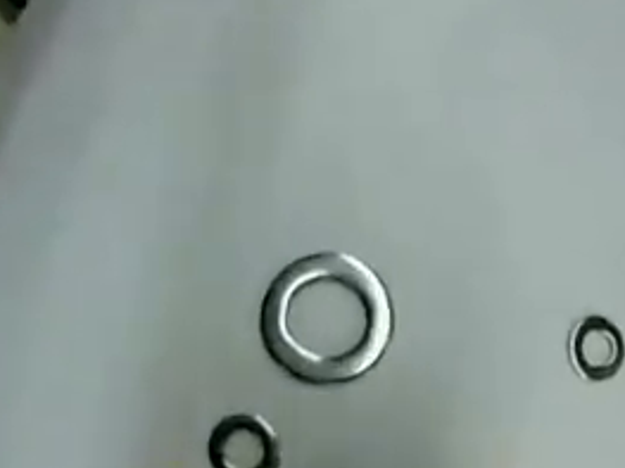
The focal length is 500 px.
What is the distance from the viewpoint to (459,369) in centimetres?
12.9

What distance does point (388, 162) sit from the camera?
0.153 meters

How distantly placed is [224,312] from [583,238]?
11.1 centimetres

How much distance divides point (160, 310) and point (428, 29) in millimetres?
135

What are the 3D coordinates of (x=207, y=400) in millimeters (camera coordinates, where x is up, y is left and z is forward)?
(-45, 29, 130)

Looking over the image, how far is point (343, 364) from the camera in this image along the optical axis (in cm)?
13.0

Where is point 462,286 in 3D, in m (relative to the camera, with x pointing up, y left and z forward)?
(-0.014, -0.042, 0.138)

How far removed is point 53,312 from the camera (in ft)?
0.464

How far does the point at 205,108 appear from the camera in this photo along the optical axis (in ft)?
0.541

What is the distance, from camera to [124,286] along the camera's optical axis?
0.143 m

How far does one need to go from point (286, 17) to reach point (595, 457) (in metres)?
0.181

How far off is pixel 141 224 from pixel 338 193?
0.061 metres

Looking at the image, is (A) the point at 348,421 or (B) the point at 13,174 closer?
(A) the point at 348,421

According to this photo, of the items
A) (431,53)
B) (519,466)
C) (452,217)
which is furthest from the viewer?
(431,53)

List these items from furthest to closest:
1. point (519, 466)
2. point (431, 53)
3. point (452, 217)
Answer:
1. point (431, 53)
2. point (452, 217)
3. point (519, 466)

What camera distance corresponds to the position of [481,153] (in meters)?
0.153

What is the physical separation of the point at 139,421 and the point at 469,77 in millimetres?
153

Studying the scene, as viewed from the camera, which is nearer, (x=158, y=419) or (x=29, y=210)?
(x=158, y=419)

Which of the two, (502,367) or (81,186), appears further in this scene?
(81,186)

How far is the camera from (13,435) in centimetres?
12.7

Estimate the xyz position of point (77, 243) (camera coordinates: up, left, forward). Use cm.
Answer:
(-0.2, 7.5, 14.9)

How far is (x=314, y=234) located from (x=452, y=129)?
0.188 ft

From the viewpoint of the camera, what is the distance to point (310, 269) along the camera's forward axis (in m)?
0.141
